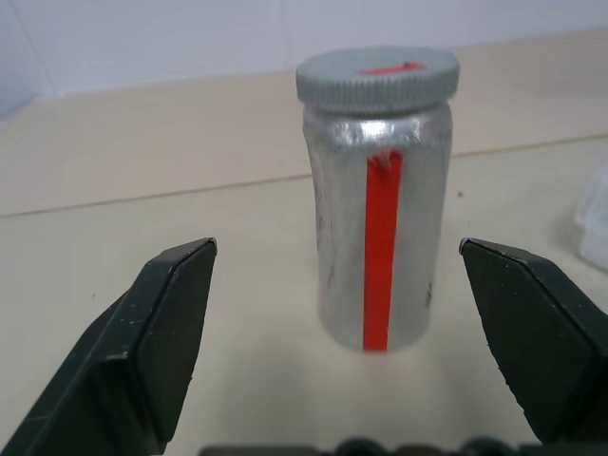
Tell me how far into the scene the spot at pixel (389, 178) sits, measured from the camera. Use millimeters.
The distance from the camera to the spot at pixel (389, 178) is 113 millimeters.

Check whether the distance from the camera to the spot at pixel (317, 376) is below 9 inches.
Yep.

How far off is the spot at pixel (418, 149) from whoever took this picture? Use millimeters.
From the viewpoint of this photo, the spot at pixel (418, 149) is 111 millimeters away.

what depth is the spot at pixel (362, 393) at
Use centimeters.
The depth of the spot at pixel (362, 393) is 14.2 centimeters.

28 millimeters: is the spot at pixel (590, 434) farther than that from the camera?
Yep.

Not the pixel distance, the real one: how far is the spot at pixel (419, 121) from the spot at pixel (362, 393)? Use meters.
The distance of the spot at pixel (419, 121) from the spot at pixel (362, 393) is about 0.101 meters.

